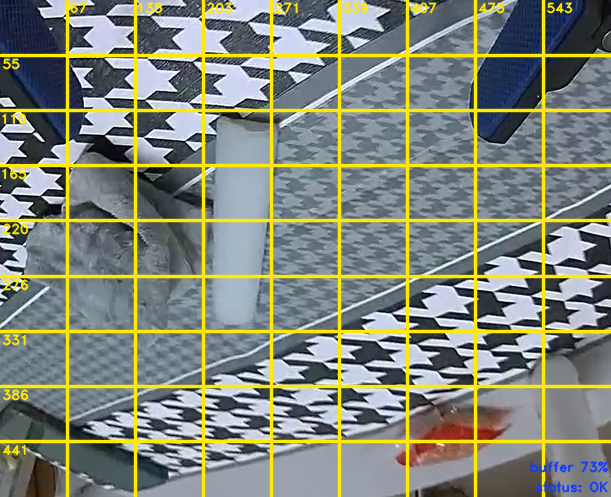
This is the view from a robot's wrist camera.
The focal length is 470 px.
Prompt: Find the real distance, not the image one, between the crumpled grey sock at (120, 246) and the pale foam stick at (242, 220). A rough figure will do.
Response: 51 mm

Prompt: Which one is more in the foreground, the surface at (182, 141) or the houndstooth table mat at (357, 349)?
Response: the surface at (182, 141)

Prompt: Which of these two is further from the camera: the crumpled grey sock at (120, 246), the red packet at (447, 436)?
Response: the red packet

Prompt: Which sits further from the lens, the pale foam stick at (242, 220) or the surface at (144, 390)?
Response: the surface at (144, 390)

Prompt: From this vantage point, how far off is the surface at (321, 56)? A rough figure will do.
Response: 157 mm

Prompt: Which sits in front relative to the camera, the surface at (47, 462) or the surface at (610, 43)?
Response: the surface at (610, 43)

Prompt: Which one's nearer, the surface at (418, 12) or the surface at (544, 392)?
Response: the surface at (418, 12)

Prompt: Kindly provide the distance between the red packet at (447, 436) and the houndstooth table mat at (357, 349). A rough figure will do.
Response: 110 mm

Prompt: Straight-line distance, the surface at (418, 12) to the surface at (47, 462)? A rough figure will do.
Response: 2448 mm

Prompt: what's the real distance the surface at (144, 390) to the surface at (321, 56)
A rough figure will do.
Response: 248 mm

